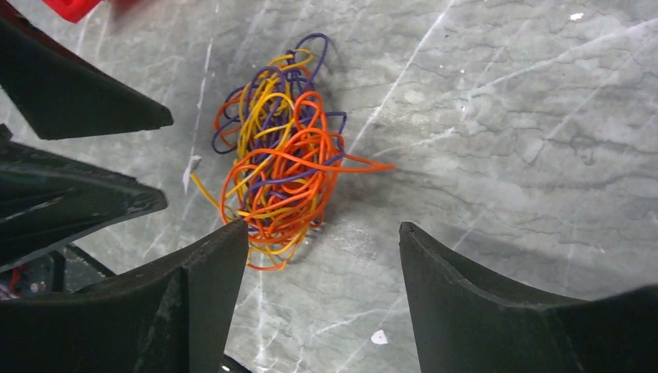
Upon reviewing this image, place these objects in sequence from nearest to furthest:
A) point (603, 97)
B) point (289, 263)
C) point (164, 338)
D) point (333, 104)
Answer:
point (164, 338) < point (603, 97) < point (333, 104) < point (289, 263)

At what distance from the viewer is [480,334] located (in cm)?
6.5

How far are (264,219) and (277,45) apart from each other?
112mm

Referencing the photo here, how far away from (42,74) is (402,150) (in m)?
0.20

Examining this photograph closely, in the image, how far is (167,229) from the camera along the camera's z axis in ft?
0.89

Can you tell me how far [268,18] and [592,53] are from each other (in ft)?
0.57

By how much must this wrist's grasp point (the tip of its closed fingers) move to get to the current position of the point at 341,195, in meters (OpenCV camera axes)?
(0.010, -0.013, 0.046)

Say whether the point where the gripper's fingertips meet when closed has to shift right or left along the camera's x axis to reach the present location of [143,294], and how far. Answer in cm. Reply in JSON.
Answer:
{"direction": "left", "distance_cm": 3.4}

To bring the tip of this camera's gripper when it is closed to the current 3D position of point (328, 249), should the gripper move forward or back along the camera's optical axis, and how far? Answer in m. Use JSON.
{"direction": "forward", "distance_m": 0.053}

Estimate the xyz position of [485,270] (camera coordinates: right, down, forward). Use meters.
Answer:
(0.040, 0.023, 0.090)

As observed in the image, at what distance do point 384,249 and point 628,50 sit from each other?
0.14m

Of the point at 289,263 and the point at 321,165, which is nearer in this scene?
the point at 321,165

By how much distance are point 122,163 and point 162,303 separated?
0.872 feet

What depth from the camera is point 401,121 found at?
0.18m

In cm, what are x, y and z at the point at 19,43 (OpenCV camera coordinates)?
(-15.6, -6.9, 16.5)

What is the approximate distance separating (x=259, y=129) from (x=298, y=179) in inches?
1.57

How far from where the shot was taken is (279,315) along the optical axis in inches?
8.73

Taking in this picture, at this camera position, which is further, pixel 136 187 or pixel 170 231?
pixel 170 231

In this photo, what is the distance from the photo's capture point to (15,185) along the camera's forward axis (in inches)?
5.18

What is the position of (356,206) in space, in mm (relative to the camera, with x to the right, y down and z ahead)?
(12, 12, 192)

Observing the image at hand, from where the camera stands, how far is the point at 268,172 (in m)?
0.17

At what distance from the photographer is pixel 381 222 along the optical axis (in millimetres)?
186

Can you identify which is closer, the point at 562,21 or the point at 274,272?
the point at 562,21

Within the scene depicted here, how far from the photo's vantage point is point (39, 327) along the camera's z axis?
0.05m

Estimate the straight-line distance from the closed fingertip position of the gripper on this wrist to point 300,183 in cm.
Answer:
2.6

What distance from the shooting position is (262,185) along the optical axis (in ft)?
0.55

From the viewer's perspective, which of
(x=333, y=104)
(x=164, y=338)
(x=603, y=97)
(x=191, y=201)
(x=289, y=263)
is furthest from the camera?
(x=191, y=201)
